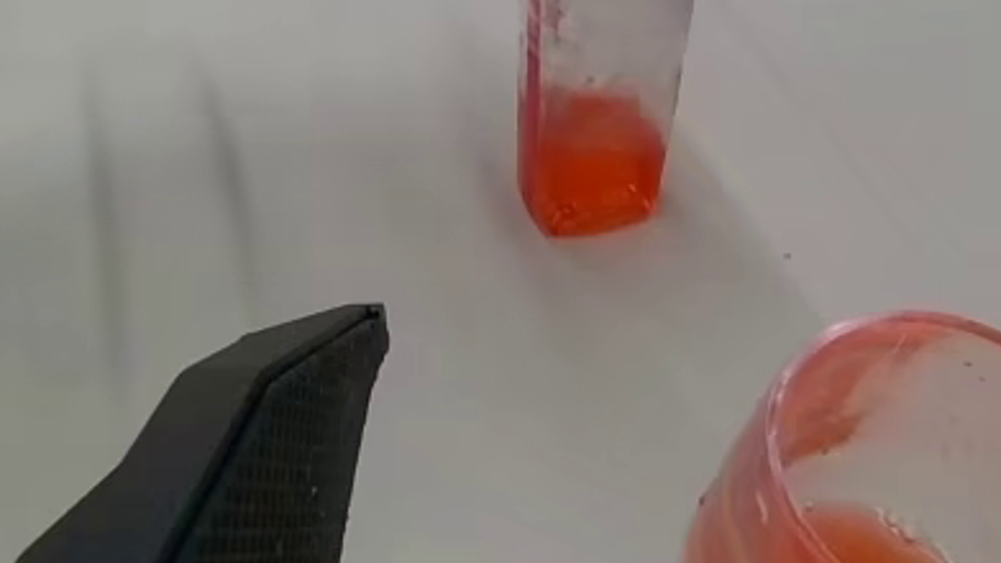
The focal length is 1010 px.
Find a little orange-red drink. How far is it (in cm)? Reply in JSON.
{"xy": [592, 170], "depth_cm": 38.7}
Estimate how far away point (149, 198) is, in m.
0.399
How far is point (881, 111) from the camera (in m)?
0.501
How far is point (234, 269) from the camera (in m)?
0.378
